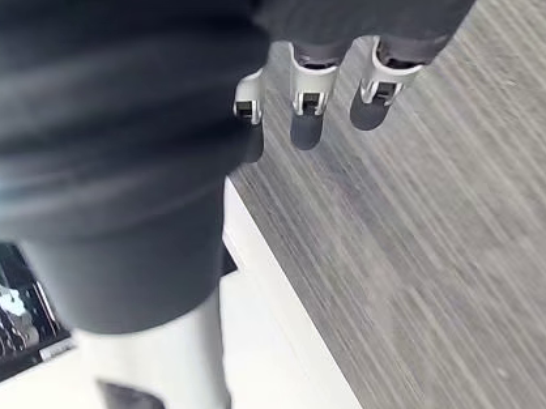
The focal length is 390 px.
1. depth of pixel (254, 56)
Maybe 6.3cm.
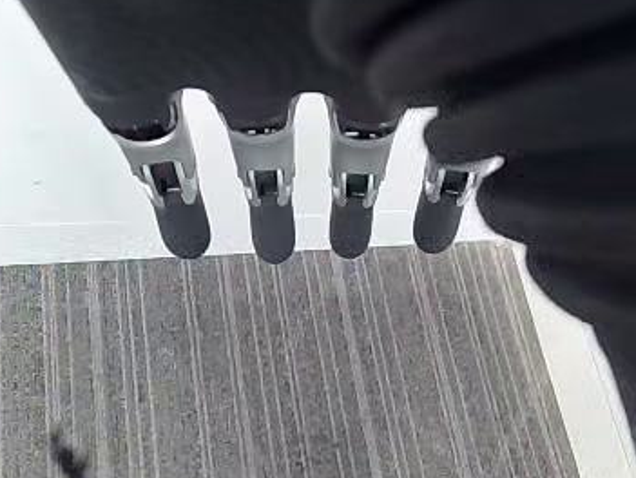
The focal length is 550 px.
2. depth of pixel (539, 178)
Maybe 6.5cm.
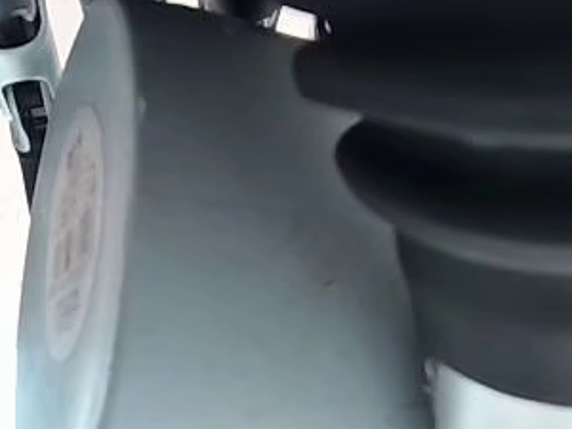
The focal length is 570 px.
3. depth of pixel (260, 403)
Maybe 7.4cm.
